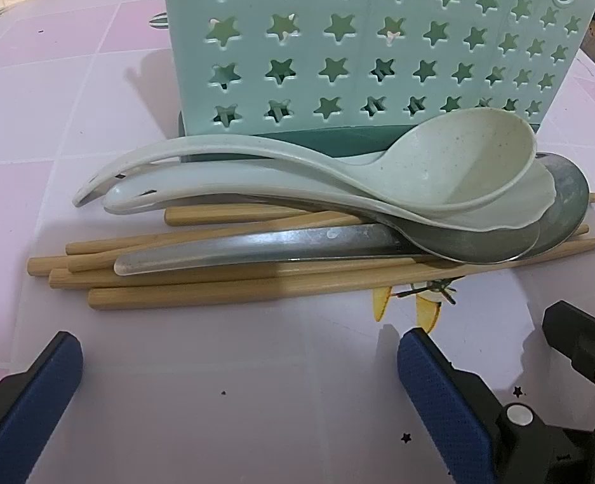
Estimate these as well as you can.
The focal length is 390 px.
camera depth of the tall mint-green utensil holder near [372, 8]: 0.12 meters
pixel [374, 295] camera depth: 0.15 meters
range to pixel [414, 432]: 0.12 meters
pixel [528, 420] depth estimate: 0.07 meters
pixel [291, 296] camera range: 0.14 meters
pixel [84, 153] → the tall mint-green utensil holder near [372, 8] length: 0.15 meters
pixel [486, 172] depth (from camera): 0.14 meters
